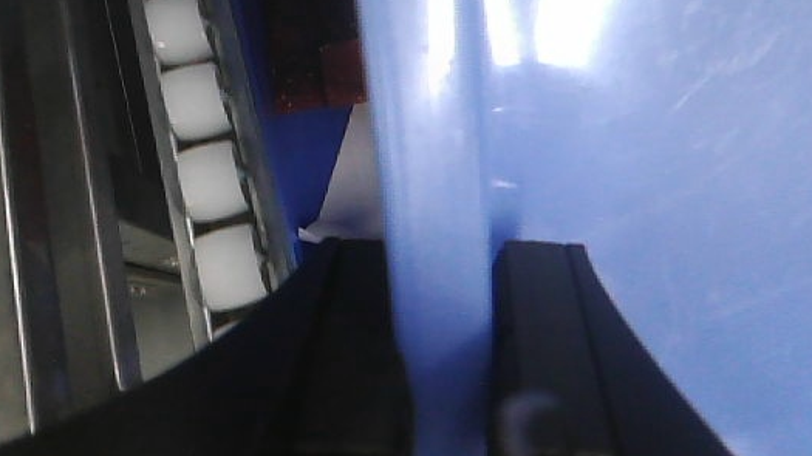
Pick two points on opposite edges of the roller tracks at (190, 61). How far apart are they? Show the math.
Real size ~ 4.1 cm
Opposite edges: (145, 71), (240, 52)
Size in pixels = sqrt((240 - 145)**2 + (71 - 52)**2) = 97 px
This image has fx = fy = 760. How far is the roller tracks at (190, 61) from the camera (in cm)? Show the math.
Distance = focal length * real size / size in pixels = 760 * 4.1 / 97 = 32.1 cm
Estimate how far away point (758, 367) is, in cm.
17.7
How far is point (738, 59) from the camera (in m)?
0.147
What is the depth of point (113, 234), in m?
0.304
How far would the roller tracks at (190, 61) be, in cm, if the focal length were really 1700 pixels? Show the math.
Distance = focal length * real size / size in pixels = 1700 * 4.1 / 97 = 71.9 cm
